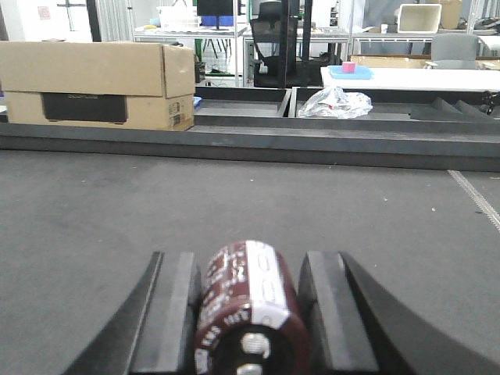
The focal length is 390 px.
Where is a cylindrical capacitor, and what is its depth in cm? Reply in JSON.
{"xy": [252, 332], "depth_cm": 8.8}
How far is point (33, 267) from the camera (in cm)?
63.4
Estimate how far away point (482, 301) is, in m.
0.55
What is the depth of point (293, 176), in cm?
90.9
